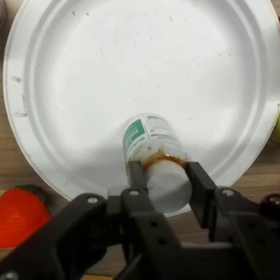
What is the Euclidean distance between the white plate at column 143, row 70 and the white bottle at column 155, row 141 (m)? Number only.
Answer:
0.078
What is the Euclidean distance between the spot at column 119, row 64 and the spot at column 52, row 35 (m)? Number only.
Answer:
0.057
What is the Euclidean distance between the spot at column 213, row 63 and the spot at column 156, row 101 (m)? Number only.
Answer:
0.055
